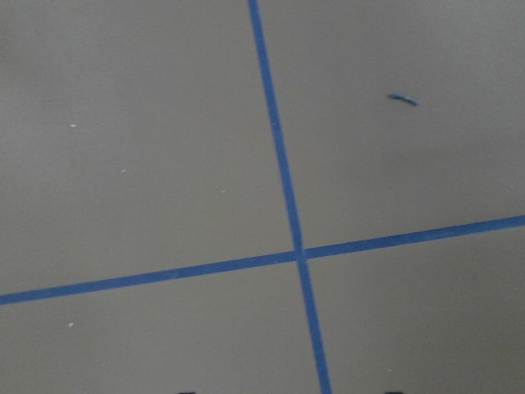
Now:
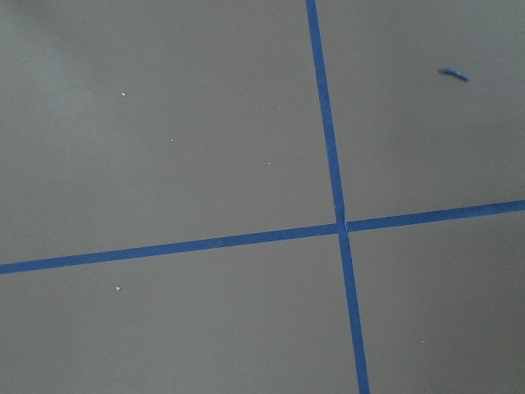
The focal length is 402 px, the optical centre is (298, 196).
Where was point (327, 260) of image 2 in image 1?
[286, 289]
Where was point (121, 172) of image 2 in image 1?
[73, 205]
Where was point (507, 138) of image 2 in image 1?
[461, 159]
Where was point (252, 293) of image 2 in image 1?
[209, 325]
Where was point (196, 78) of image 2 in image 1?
[149, 107]
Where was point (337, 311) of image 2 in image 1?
[297, 341]
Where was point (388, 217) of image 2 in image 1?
[345, 242]
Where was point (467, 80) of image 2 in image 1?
[416, 105]
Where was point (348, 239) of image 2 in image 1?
[307, 266]
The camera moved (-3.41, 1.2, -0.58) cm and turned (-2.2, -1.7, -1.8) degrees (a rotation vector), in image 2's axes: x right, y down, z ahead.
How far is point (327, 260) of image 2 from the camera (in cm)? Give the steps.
Same point in image 1: (286, 289)
Lens distortion: small
Corrected for the turn = (286, 289) rotated by (2.2, 1.7, 1.8) degrees = (295, 273)
Shift in x = 295 − 327 = -32 px
Pixels from centre = 295 − 298 = -3 px
Depth = (focal length × move right − pixels from centre × move ahead) / shift = (402 × (-3.41) − (-3) × (-0.58)) / (-32) = (-1370.82 − 1.74) / (-32) = -1372.56 / (-32) = 42.9 cm
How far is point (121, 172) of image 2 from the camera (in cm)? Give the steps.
Same point in image 1: (73, 205)
Lens distortion: small
Corrected for the turn = (73, 205) rotated by (2.2, 1.7, 1.8) degrees = (88, 183)
Shift in x = 88 − 121 = -33 px
Pixels from centre = 88 − 298 = -210 px
Depth = (focal length × move right − pixels from centre × move ahead) / shift = (402 × (-3.41) − (-210) × (-0.58)) / (-33) = (-1370.82 − 121.8) / (-33) = -1492.62 / (-33) = 45.2 cm
